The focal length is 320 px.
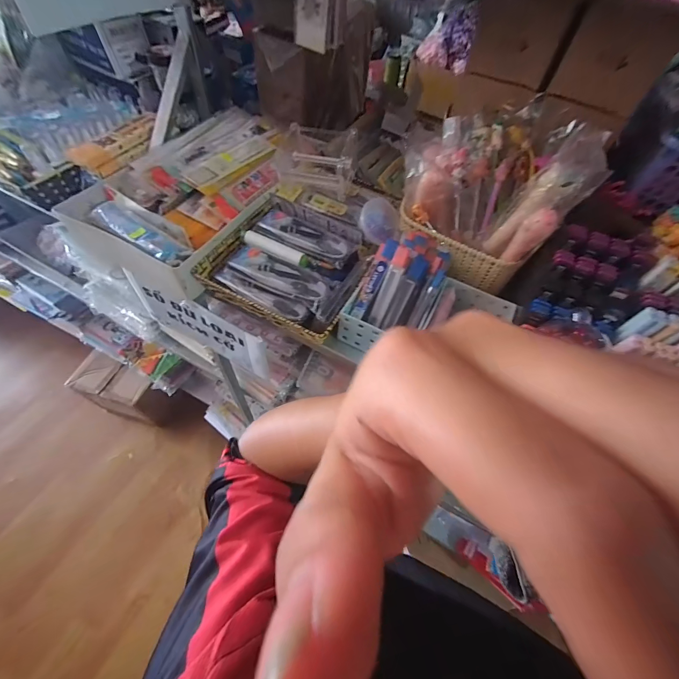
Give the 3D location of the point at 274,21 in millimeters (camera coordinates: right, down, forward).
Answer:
(-104, -510, 529)

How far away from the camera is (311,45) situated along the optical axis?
435 mm

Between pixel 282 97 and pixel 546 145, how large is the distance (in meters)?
0.479

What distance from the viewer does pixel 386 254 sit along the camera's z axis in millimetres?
421

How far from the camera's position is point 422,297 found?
427 millimetres

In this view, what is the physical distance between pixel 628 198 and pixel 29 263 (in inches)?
55.35

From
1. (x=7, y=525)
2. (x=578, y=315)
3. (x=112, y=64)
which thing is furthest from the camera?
(x=7, y=525)

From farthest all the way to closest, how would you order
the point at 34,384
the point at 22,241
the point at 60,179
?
the point at 34,384 → the point at 22,241 → the point at 60,179

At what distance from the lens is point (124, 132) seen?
566mm

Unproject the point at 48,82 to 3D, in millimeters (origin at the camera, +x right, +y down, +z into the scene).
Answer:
(-548, -484, 622)

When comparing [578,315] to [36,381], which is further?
[36,381]

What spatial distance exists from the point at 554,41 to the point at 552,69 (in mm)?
26

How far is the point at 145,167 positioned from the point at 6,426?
1.613 metres

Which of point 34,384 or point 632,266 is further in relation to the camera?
point 34,384

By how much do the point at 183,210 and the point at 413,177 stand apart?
355 mm

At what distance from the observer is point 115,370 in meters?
1.234

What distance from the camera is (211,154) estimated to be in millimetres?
545

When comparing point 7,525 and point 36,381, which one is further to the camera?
point 36,381

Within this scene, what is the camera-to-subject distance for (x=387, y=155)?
61.8 centimetres

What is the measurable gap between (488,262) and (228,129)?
52.0cm

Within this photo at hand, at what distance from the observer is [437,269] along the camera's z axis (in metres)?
0.425

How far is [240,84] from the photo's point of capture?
62.8 cm

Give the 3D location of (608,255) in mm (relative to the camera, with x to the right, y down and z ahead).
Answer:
(310, -96, 372)
